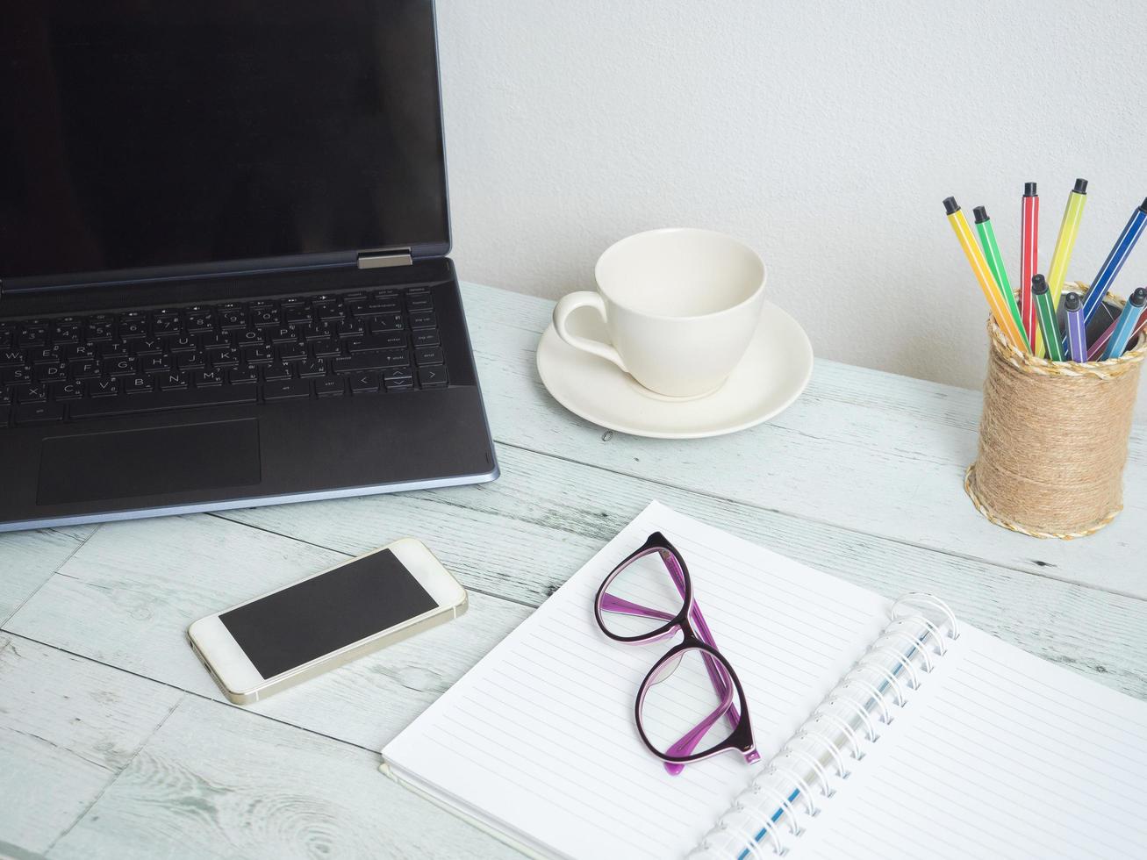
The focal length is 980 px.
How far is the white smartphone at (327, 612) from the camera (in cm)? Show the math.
Edges: (207, 668), (448, 571)
Actual span across the line of sight ≈ 14.6 cm
Span in the image = √((448 − 207)² + (668 − 571)²) = 260 px
Depth = focal length × actual span / span in the image = 980 × 14.6 / 260 = 55.0 cm
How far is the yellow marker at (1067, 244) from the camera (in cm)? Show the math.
Edges: (1084, 179), (1051, 300)
Actual span across the line of sight ≈ 7.3 cm
Span in the image = √((1084 − 1051)² + (300 − 179)²) = 125 px
Depth = focal length × actual span / span in the image = 980 × 7.3 / 125 = 57.2 cm
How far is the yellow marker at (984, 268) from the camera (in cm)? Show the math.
Edges: (947, 198), (1021, 352)
Actual span across the line of sight ≈ 10.2 cm
Span in the image = √((1021 − 947)² + (352 − 198)²) = 171 px
Depth = focal length × actual span / span in the image = 980 × 10.2 / 171 = 58.5 cm
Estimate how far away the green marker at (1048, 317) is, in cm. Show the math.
Edges: (1036, 274), (1057, 361)
Actual span across the line of sight ≈ 5.0 cm
Span in the image = √((1057 − 1036)² + (361 − 274)²) = 89 px
Depth = focal length × actual span / span in the image = 980 × 5.0 / 89 = 55.1 cm
